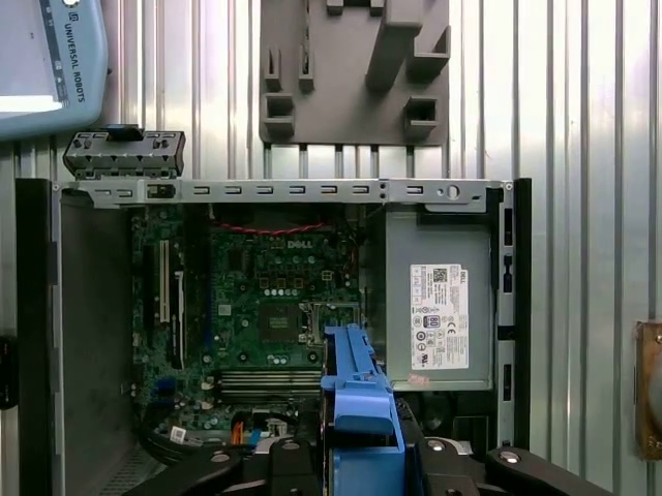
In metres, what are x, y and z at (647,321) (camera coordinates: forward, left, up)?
(0.459, -0.359, -0.079)

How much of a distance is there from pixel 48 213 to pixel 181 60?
0.250 m

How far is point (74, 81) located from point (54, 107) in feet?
0.116

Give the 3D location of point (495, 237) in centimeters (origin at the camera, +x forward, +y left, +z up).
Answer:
(29.3, -11.8, 1.1)

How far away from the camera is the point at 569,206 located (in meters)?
0.457

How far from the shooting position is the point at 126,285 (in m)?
0.428

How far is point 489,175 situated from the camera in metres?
0.455

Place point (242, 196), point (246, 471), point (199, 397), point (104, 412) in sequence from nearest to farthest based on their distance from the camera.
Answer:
point (246, 471) < point (242, 196) < point (104, 412) < point (199, 397)

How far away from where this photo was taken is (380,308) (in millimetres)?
335

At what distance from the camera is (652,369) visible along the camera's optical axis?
45.2 cm

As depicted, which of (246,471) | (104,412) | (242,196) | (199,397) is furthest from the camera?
(199,397)

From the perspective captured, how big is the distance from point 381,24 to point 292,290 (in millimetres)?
262

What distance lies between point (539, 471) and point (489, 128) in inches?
16.70

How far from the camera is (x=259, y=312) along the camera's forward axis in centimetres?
43.8

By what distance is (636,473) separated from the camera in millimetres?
466

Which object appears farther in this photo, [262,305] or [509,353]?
[262,305]

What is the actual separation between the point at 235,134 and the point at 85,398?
0.292 metres

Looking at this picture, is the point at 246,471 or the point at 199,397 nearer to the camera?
the point at 246,471

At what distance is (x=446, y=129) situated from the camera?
45.0 cm

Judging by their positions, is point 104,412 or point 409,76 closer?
point 104,412

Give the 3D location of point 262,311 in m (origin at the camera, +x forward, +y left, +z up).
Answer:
(0.438, 0.074, -0.063)

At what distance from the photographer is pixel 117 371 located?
41.0 cm

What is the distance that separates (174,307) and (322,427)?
0.896 ft
